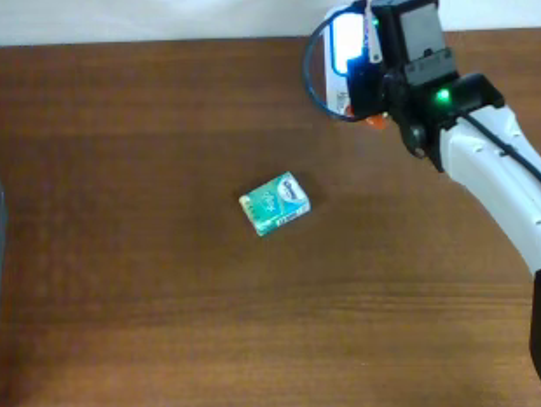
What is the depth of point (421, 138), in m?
0.703
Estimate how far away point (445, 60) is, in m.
0.730
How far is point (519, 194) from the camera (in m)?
0.612
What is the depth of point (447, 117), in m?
0.675
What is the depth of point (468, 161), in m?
0.662
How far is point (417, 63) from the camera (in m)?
0.723
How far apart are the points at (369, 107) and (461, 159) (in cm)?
21.9
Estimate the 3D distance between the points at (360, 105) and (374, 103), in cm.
1.6
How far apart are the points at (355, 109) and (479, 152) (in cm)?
24.3
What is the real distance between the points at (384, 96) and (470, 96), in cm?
14.3
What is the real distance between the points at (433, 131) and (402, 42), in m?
0.097
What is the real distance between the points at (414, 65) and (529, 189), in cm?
18.5
